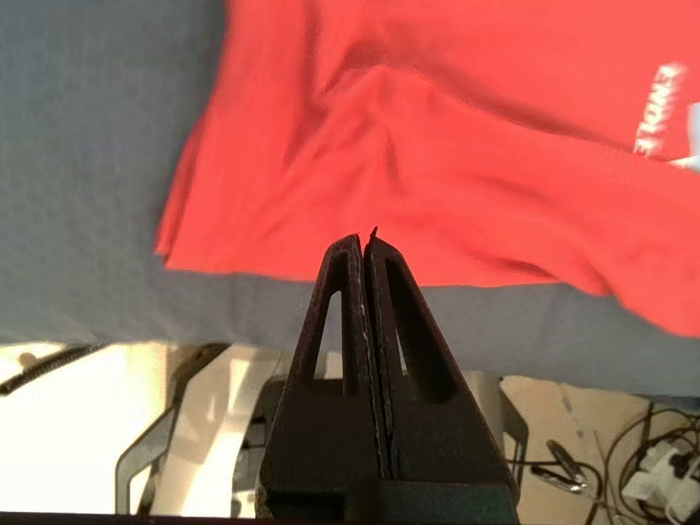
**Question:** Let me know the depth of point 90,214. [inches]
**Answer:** Approximately 7in.

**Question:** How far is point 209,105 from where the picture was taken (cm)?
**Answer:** The depth is 18cm.

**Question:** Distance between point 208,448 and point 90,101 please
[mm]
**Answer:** I get 466mm.

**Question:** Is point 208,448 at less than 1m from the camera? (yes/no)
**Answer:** yes

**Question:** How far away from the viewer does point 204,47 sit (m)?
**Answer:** It's 0.18m away.

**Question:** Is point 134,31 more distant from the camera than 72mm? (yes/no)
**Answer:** yes

